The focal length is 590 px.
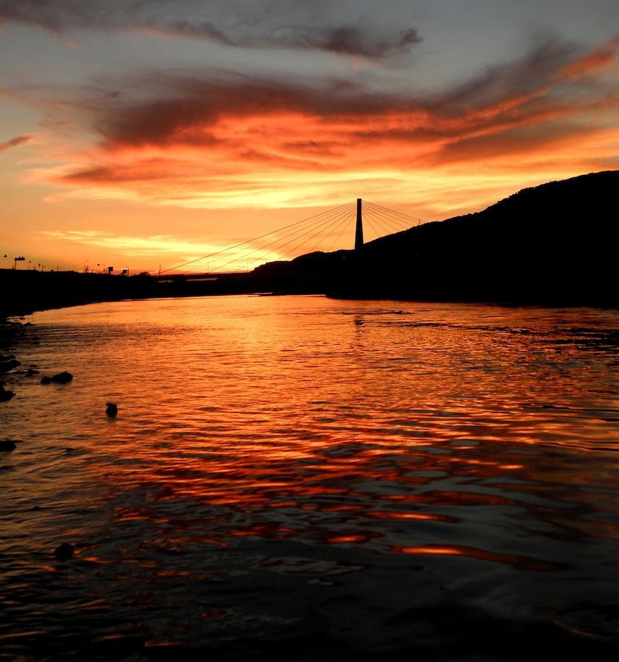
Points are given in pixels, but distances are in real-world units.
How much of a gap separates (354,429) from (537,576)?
5.44 m

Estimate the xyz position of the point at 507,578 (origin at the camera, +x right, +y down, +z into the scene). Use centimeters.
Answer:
(152, 190, 454)

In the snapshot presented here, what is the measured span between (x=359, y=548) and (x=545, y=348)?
19375mm

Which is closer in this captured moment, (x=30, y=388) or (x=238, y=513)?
(x=238, y=513)

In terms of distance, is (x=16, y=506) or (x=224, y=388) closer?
(x=16, y=506)

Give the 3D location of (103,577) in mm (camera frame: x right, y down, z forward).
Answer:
(-1648, 1968, 4738)

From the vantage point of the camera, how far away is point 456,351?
22.7 m

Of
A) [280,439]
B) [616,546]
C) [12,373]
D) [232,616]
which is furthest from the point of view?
[12,373]

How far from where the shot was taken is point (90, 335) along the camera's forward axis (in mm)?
38156

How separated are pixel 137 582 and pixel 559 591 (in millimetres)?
3168

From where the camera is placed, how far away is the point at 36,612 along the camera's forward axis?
4238 millimetres

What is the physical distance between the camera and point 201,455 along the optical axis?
8547 mm

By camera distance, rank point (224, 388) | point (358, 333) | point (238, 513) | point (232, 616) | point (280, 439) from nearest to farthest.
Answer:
point (232, 616), point (238, 513), point (280, 439), point (224, 388), point (358, 333)

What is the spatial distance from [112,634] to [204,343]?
28280mm

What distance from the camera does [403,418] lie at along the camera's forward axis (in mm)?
10633

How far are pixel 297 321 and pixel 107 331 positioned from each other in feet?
56.6

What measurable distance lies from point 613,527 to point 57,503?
575 centimetres

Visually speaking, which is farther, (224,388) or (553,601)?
(224,388)

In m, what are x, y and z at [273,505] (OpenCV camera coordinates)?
(-0.39, 1.88, 6.37)

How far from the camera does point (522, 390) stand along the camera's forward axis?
13188 millimetres

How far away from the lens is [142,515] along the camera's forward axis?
6.18m

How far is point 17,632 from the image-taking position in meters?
4.01

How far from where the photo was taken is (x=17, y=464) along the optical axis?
832 centimetres
